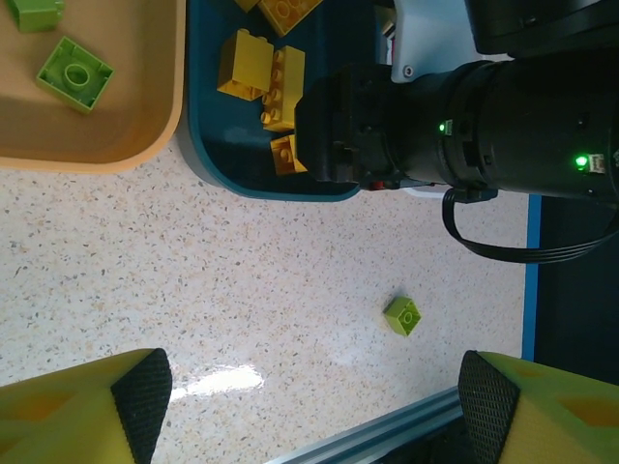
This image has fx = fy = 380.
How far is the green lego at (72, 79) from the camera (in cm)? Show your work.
Real size ~ 3.4 cm
Endpoints: (60, 98), (90, 53)
Apparent size = sqrt((90 - 60)**2 + (98 - 53)**2) = 54 px
Depth = focal length * real size / apparent size = 380 * 3.4 / 54 = 23.9 cm
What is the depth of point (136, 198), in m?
0.275
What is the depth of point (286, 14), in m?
0.317
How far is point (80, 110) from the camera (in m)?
0.239
